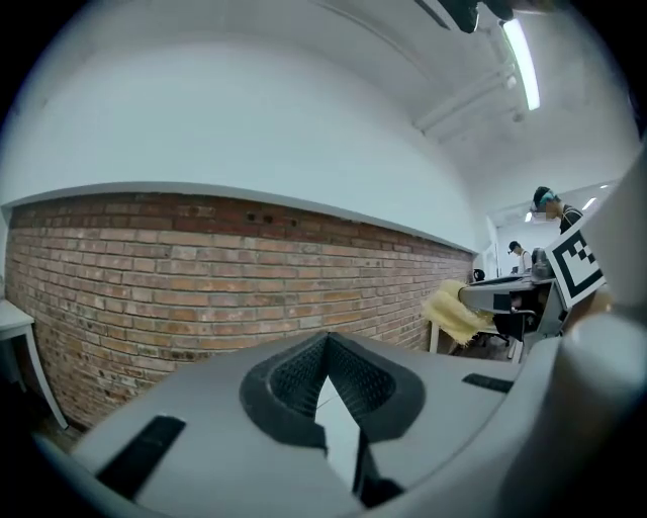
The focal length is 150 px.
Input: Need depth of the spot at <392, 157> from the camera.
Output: It's 92.2 centimetres away.
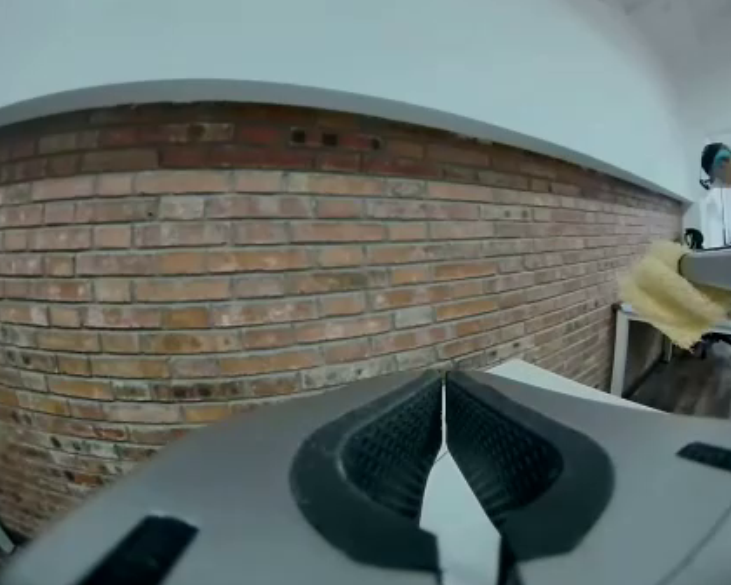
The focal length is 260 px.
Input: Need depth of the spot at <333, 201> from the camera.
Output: It's 61.1 centimetres away.
